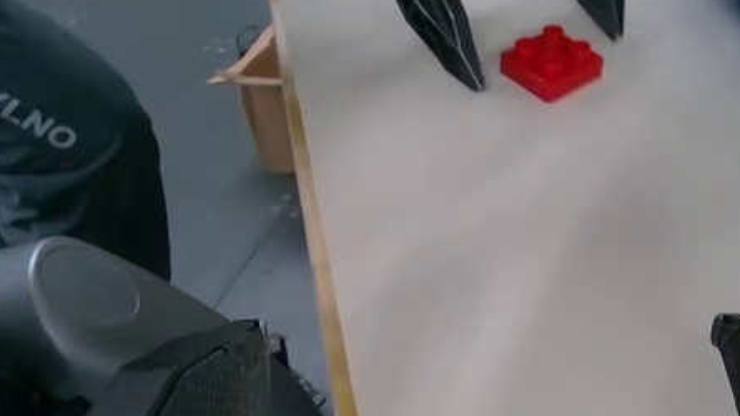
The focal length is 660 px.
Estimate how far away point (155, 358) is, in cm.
7.9
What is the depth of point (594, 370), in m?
0.192
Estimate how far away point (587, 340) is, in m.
0.199
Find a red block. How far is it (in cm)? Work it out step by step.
Position in the image: (551, 65)
Opposite edges: (515, 82), (589, 43)
Size in pixels = √((589 − 515)² + (82 − 43)²) = 84 px
Physical size ≈ 3.4 cm
Depth = focal length × physical size ÷ size in pixels = 660 × 3.4 ÷ 84 = 26.7 cm
